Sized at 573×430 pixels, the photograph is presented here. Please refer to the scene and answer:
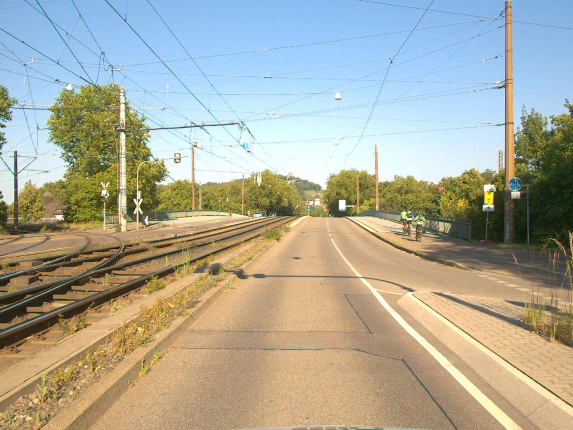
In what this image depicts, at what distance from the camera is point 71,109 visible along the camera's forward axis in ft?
197

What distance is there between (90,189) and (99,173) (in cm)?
629

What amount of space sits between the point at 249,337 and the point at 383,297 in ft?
14.8

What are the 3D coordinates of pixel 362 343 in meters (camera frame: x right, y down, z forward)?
(0.94, 1.52, 7.15)

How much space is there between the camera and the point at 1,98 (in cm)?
4695

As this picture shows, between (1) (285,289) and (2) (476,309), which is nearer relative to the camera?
(2) (476,309)

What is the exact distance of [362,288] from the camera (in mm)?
12832

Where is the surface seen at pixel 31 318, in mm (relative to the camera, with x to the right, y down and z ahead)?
(-3732, 1451, 8632)

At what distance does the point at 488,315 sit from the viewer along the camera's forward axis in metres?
8.27

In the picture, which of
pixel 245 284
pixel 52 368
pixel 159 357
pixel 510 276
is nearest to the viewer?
pixel 52 368

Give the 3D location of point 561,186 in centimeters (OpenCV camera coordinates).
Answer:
(1214, -119, 2513)

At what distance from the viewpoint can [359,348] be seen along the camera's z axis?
6.83 meters

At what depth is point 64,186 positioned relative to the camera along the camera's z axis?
2603 inches

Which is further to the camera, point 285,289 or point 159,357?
point 285,289

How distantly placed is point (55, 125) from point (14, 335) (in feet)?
196

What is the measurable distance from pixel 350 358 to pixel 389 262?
1374cm

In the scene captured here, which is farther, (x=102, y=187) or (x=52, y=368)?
(x=102, y=187)

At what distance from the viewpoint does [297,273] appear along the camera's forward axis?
15.9 meters

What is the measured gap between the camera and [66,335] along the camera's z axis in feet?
22.1

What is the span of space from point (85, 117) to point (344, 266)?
50086 millimetres

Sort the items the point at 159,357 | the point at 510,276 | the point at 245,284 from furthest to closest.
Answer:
the point at 510,276 > the point at 245,284 > the point at 159,357

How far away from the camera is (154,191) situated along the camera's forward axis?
67710 mm

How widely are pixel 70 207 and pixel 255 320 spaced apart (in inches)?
2286
